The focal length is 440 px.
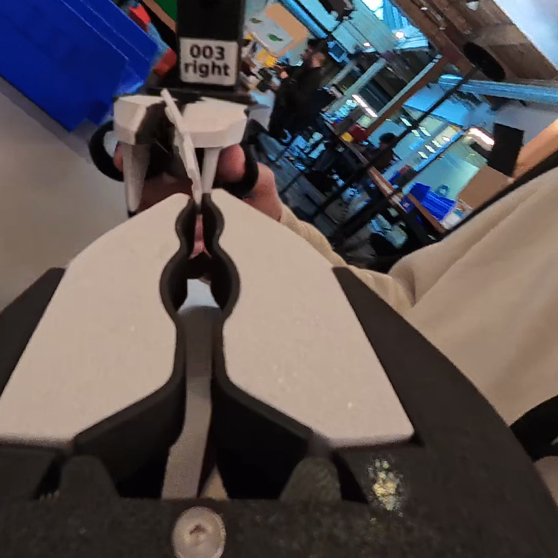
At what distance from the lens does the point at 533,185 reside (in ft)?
1.39

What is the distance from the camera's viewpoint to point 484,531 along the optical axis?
0.204 ft

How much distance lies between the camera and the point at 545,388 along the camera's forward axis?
11.68 inches

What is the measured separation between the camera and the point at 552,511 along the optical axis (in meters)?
0.07

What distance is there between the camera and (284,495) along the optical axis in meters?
0.06

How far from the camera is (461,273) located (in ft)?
1.27

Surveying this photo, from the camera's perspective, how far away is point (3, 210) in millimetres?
274

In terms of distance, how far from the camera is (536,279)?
1.104ft

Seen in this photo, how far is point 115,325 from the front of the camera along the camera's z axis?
7.8 centimetres
